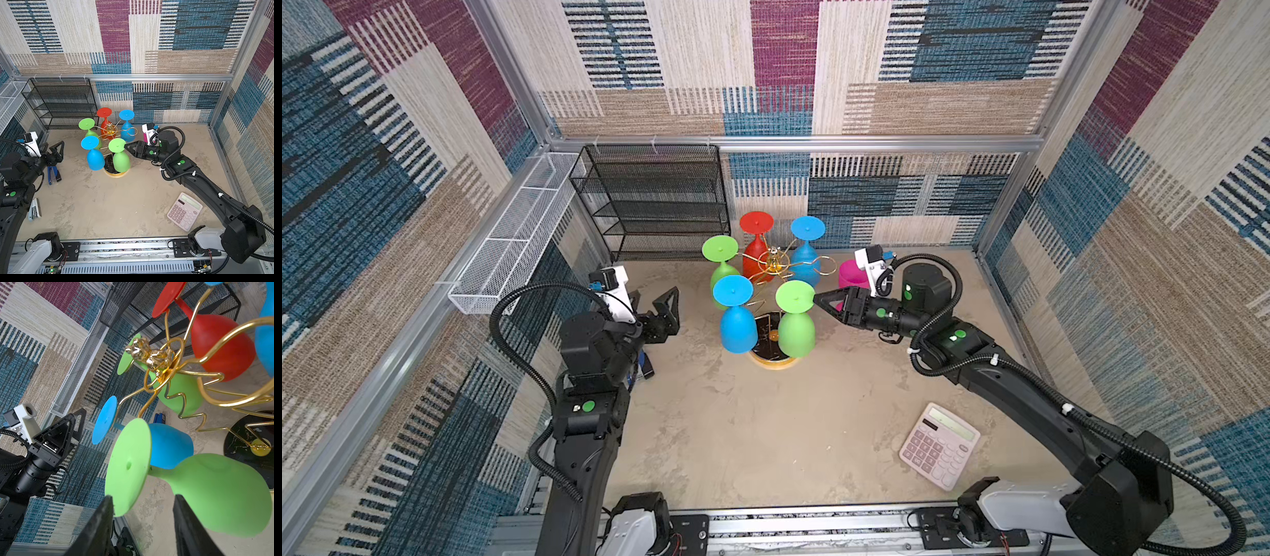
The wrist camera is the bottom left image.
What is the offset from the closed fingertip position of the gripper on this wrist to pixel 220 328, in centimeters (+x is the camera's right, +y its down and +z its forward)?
(12.4, -17.9, 13.3)

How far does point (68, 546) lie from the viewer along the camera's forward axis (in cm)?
73.9

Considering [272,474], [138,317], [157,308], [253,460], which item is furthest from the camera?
[138,317]

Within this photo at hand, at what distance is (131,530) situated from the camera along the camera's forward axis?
0.556 metres

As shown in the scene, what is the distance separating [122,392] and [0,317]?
48.8 centimetres

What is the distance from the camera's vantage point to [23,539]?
0.656 m

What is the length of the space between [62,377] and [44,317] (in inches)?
8.09

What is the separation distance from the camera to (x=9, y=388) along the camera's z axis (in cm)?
57.1

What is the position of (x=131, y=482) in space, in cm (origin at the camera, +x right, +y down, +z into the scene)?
(-0.4, 4.3, 11.1)

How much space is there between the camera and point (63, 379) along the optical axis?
638 mm

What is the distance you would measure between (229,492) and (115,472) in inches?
4.44

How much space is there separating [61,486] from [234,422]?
70.8 centimetres

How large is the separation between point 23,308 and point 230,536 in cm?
86.7

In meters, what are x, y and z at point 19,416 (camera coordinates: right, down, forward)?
(-0.240, -0.006, 0.328)

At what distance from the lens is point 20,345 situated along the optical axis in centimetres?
56.7

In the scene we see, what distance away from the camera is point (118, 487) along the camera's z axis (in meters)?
0.125

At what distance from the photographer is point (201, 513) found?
149mm

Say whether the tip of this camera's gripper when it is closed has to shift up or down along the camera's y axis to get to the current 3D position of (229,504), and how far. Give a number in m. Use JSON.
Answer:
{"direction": "down", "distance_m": 0.028}

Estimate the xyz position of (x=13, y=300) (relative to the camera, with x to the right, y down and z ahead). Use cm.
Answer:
(-42.2, -38.1, 54.2)

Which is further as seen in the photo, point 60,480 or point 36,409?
point 60,480

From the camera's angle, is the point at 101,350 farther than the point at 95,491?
No

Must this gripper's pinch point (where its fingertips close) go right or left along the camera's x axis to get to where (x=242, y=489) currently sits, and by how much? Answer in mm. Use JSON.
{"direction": "right", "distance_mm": 102}

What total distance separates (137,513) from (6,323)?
0.770 metres

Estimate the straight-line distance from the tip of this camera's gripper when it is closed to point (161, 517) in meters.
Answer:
0.442

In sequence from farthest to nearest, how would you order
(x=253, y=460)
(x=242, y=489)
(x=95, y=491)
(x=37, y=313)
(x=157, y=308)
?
(x=95, y=491) → (x=37, y=313) → (x=253, y=460) → (x=157, y=308) → (x=242, y=489)

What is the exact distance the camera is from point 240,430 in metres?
0.344

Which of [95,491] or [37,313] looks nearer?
[37,313]
